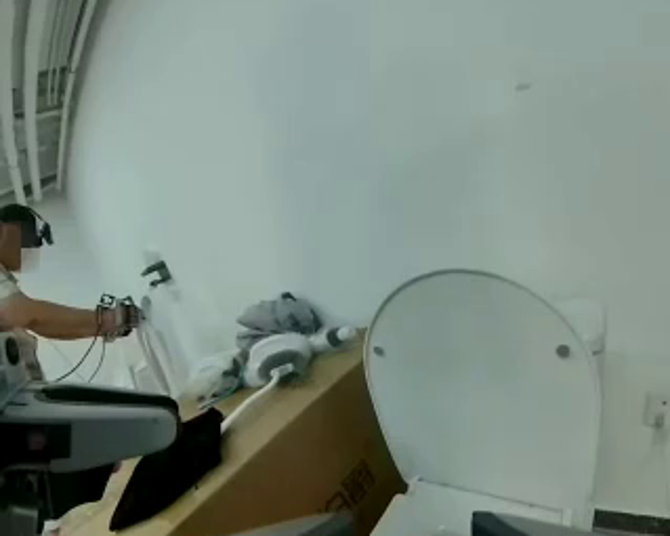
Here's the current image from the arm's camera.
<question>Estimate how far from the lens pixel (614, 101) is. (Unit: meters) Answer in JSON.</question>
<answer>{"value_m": 0.347}</answer>
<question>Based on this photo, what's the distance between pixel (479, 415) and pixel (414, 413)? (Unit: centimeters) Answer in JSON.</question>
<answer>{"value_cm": 11.8}</answer>
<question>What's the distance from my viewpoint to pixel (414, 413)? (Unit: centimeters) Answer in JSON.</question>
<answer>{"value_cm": 46.1}</answer>
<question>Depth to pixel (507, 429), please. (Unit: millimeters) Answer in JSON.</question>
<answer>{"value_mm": 347}</answer>
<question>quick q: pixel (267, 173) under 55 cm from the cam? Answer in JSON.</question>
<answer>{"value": false}</answer>
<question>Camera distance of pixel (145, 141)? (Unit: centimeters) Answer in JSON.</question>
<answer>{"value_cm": 137.4}</answer>
